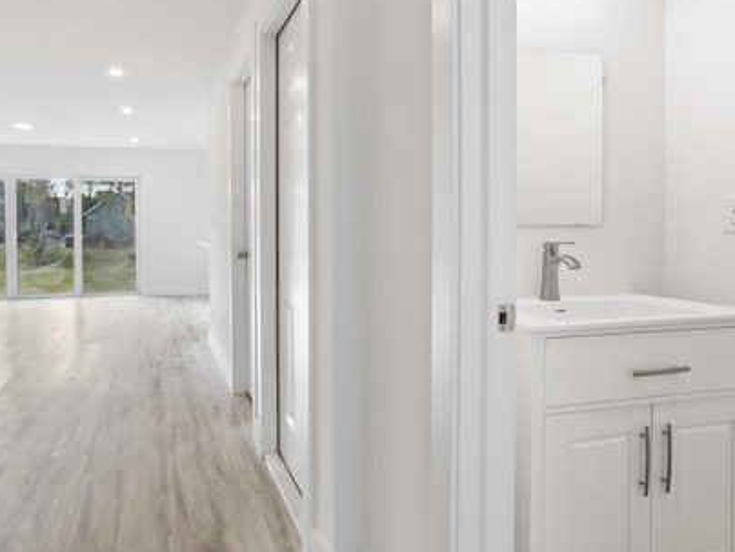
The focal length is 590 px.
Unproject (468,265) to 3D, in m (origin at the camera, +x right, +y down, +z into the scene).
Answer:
(0.19, -0.02, 1.18)

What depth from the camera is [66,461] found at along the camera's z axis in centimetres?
269

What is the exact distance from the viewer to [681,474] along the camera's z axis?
1727 millimetres

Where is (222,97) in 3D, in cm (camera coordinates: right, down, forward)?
(-109, -134, 426)

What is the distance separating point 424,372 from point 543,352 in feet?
1.21

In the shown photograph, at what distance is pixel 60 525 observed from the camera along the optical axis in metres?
2.13

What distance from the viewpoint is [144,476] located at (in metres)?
2.56

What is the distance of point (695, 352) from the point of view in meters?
1.71

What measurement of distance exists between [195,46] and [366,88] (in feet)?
8.85

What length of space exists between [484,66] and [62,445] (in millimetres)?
2761

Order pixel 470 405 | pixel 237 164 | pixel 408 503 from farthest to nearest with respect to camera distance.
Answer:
pixel 237 164
pixel 408 503
pixel 470 405

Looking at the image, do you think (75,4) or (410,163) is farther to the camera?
(75,4)

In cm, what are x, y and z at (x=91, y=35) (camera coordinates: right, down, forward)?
(-177, -154, 354)

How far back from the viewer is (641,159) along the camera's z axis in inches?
90.9

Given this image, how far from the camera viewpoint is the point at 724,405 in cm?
177

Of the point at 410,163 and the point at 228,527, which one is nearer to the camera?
the point at 410,163

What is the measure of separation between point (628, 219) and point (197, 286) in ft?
26.9

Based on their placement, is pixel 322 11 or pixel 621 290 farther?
pixel 621 290

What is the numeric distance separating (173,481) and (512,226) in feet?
6.50

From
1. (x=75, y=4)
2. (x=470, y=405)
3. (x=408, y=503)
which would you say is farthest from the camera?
(x=75, y=4)

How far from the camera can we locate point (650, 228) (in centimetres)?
234

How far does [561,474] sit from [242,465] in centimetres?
159

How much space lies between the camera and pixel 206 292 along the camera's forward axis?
9.58m
